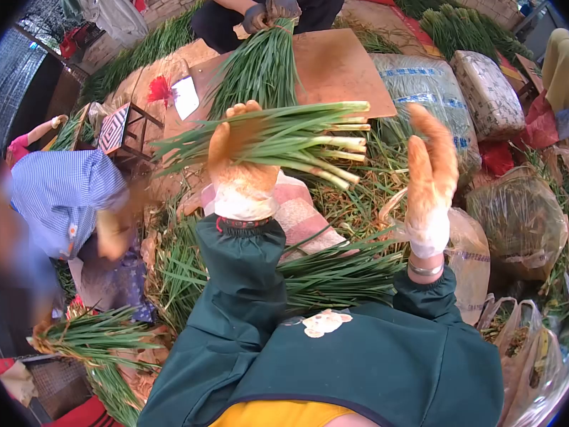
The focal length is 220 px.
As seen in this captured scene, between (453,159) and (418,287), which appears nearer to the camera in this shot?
(453,159)

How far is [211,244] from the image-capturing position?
23.4 centimetres

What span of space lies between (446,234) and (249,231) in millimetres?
242

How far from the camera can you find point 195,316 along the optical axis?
0.287 metres

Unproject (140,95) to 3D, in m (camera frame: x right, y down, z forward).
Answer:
(-1.067, -0.868, 1.173)

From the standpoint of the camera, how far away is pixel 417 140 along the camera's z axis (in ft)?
0.593

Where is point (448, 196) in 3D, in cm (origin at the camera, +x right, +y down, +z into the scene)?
(17.5, -1.8, 18.6)

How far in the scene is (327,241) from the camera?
426 millimetres

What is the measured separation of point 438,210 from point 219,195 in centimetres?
24.4

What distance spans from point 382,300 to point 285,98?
51.7cm

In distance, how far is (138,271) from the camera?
0.741 m

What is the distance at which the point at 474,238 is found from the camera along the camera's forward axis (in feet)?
1.427

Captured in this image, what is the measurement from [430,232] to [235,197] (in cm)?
22.5

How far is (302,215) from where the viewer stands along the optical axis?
42.1 cm

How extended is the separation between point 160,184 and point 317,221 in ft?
3.101

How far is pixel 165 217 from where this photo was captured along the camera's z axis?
3.234 feet

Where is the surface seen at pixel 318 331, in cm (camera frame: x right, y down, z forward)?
(4.2, 14.8, 24.2)

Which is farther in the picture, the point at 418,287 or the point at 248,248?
the point at 418,287

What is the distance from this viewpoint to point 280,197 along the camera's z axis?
1.378ft

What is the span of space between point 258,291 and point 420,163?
0.246 metres
